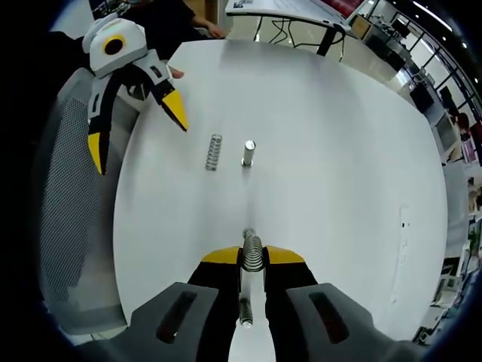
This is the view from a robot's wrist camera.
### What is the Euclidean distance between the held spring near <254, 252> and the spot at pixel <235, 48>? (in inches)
As the crow flies, the held spring near <254, 252> to the spot at pixel <235, 48> is 17.3 in.

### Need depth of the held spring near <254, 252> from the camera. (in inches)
By my estimate, the held spring near <254, 252> is 4.2 in from the camera.

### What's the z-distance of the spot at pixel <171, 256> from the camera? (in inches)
In this image, the depth of the spot at pixel <171, 256> is roughly 7.3 in.

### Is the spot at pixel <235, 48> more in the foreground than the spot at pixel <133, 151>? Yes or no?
No

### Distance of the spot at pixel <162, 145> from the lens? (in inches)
The camera sees the spot at pixel <162, 145> at a depth of 9.0 in.

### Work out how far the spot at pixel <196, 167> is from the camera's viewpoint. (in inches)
The distance between the camera and the spot at pixel <196, 167> comes out to 8.7 in.

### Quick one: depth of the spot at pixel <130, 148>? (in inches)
Looking through the camera, the spot at pixel <130, 148> is about 8.7 in away.

